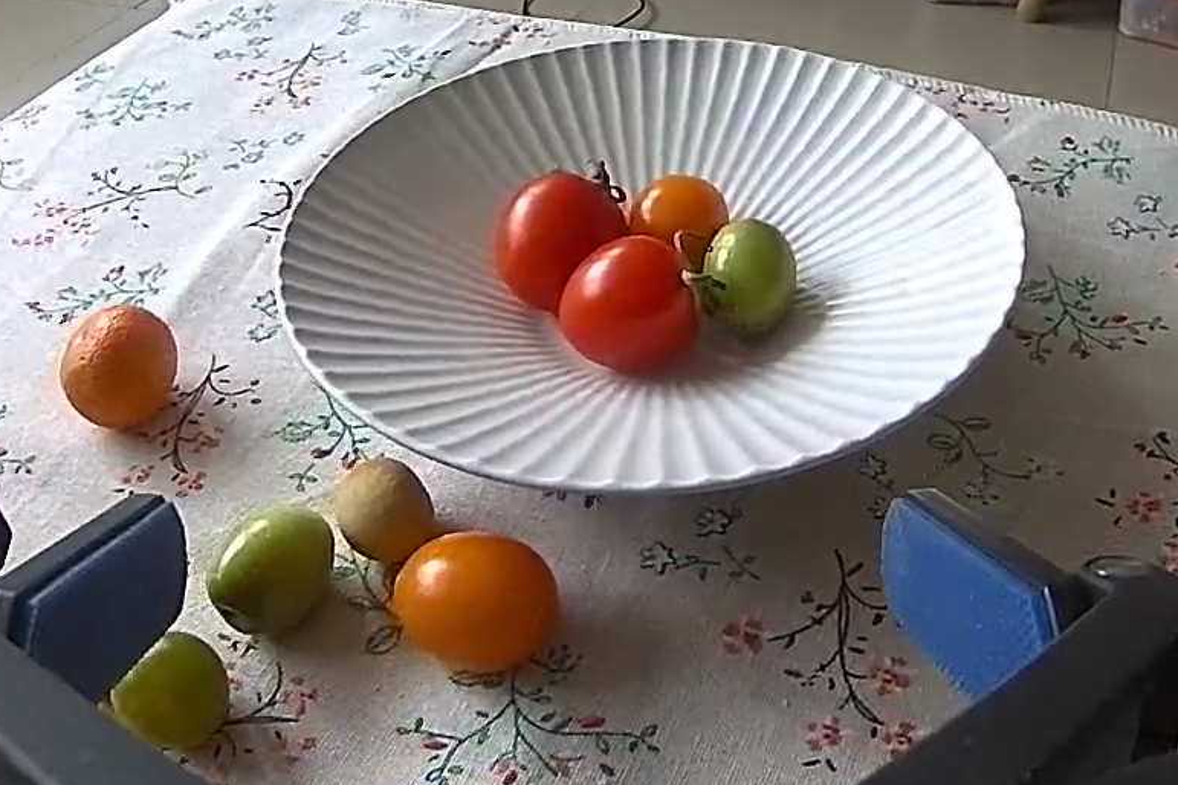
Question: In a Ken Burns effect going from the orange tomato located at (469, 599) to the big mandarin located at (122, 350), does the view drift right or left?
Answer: Left

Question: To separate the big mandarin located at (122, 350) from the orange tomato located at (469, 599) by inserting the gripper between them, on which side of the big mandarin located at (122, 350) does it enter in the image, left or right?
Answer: Right

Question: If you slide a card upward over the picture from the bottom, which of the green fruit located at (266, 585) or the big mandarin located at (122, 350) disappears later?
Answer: The big mandarin

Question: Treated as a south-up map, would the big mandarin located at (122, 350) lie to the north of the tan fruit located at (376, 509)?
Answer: No

